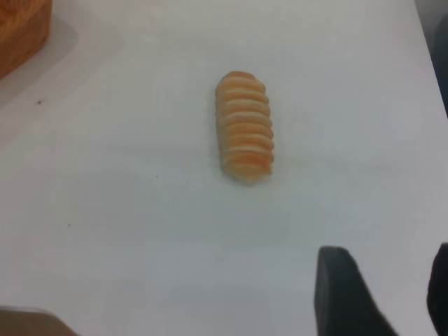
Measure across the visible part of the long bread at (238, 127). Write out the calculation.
Physical size ≈ 6.1 cm
Edges: (217, 130), (271, 123)
Size in the image = √((271 - 217)² + (130 - 123)²) = 54 px
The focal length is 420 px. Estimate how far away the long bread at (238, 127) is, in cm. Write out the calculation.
Distance = focal length × physical size / size in the image = 420 × 6.1 / 54 = 47.4 cm
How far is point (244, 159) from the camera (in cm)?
44.4
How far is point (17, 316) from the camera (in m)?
0.391
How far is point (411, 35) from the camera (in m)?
0.613
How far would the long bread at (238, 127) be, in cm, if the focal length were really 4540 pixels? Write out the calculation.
Distance = focal length × physical size / size in the image = 4540 × 6.1 / 54 = 512.9 cm
